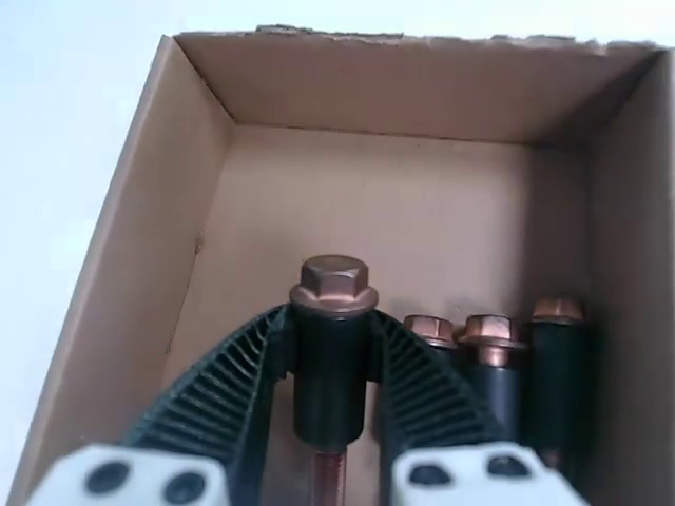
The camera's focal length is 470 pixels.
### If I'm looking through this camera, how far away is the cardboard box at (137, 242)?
6.1 inches

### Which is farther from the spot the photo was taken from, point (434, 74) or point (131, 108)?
point (131, 108)

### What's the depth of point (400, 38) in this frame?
5.7 inches

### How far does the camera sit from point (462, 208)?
7.0 inches

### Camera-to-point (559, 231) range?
6.6 inches

